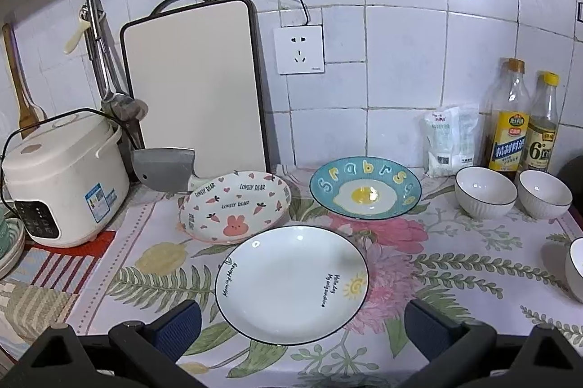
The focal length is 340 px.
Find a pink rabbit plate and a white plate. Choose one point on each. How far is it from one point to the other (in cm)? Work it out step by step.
Pink rabbit plate: at (235, 207), depth ≈ 61.5 cm
White plate: at (291, 283), depth ≈ 47.0 cm
Gap across the image ≈ 15.7 cm
Depth gap = 61.5 - 47.0 = 14.5 cm
Distance = sqrt(gap across the image^2 + depth gap^2) = sqrt(15.7^2 + 14.5^2) = 21.4 cm
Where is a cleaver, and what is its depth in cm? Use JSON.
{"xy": [165, 169], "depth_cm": 66.5}
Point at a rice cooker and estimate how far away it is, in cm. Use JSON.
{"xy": [66, 182], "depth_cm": 47.9}
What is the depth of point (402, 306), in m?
0.42
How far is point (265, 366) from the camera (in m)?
0.37
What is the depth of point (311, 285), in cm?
46.1
